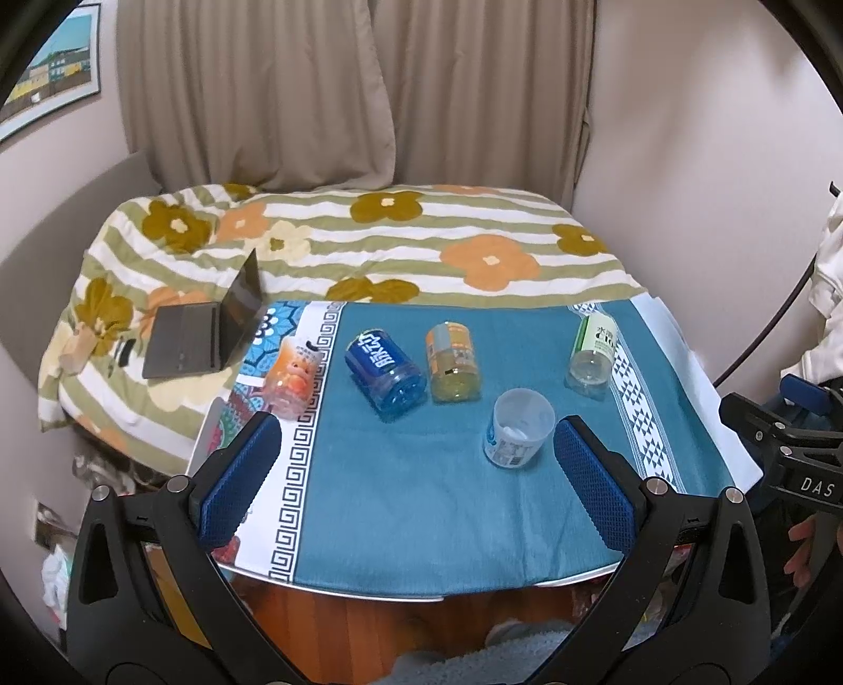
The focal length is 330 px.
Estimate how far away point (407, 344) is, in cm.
45.1
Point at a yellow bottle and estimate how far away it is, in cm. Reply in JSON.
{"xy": [453, 363], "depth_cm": 35.7}
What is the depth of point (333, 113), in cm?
110.5
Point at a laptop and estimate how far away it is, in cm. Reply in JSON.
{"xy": [211, 331], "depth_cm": 71.9}
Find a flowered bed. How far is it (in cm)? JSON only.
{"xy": [369, 237], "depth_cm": 100.1}
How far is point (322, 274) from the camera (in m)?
0.884
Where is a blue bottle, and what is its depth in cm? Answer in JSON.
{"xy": [387, 371], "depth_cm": 34.4}
